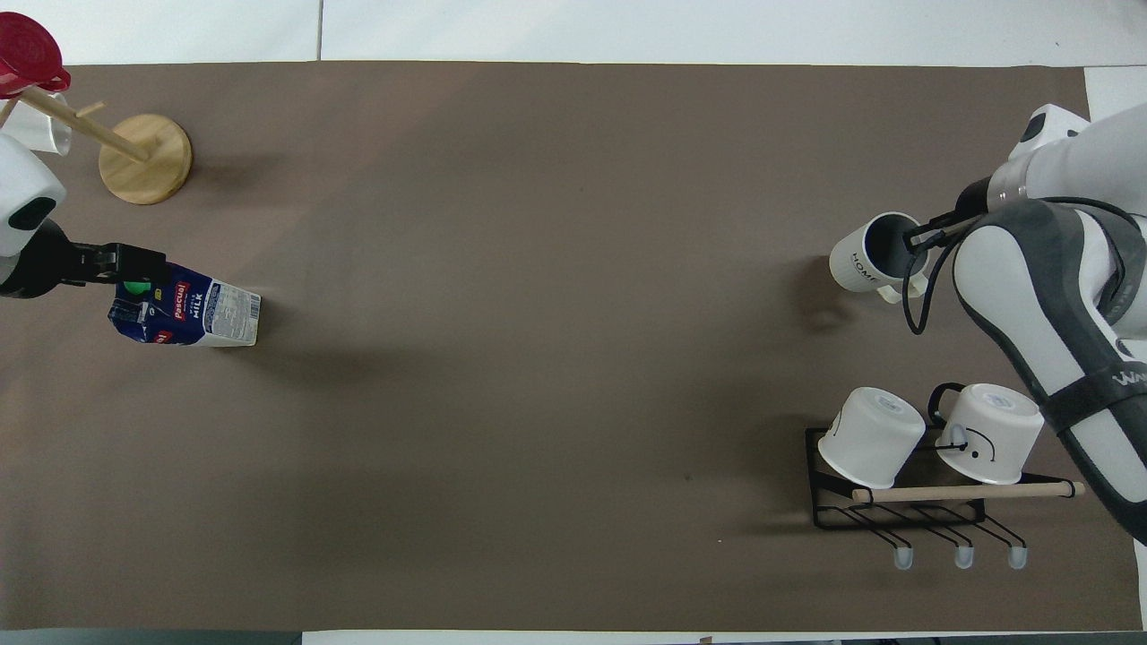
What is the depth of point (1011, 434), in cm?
68.5
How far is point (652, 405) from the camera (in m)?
0.845
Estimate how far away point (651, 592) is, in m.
0.814
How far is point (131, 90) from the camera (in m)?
0.904
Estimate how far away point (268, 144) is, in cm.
88.4
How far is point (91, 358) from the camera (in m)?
0.850
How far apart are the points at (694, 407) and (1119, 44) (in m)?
0.824
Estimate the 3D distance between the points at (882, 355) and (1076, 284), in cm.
45.1
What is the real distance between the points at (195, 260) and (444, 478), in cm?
47.2
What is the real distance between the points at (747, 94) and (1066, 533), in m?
0.739
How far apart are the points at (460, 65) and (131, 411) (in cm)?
66.7
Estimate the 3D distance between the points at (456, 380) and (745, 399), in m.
0.398
